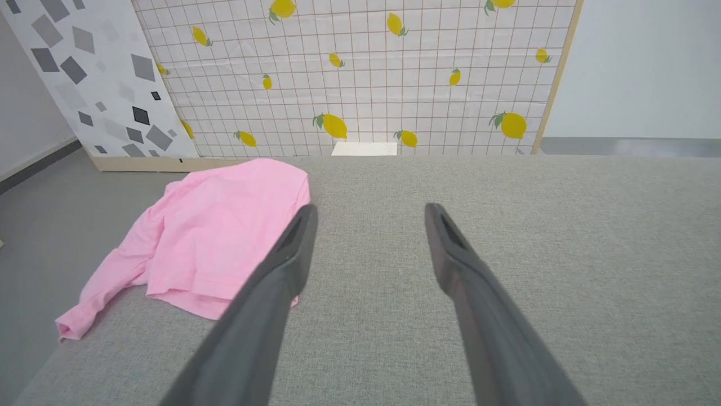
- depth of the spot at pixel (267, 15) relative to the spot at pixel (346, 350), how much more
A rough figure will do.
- About 59 centimetres
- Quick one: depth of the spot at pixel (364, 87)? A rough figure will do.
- About 89 centimetres
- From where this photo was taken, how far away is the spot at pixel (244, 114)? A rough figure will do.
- About 100 centimetres
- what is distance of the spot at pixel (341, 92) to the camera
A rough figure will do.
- About 91 centimetres
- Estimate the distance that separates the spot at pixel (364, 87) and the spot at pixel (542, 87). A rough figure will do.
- About 54 centimetres
